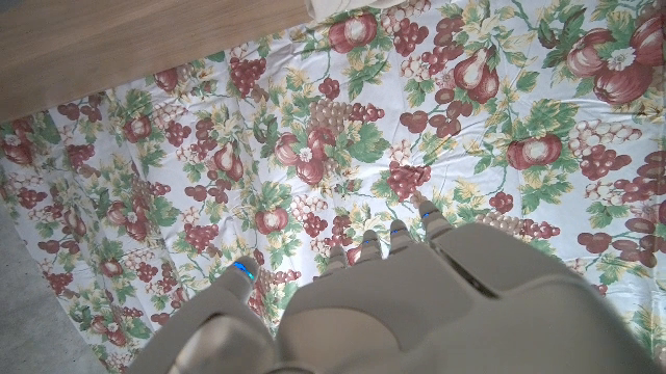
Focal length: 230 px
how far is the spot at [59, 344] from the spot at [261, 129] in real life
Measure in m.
about 0.998 m
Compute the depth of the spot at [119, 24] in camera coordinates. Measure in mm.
about 348 mm
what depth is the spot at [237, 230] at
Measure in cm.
about 62.0 cm
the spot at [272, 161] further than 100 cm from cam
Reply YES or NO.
NO
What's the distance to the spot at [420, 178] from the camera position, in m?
about 0.487 m
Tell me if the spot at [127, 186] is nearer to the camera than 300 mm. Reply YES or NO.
NO
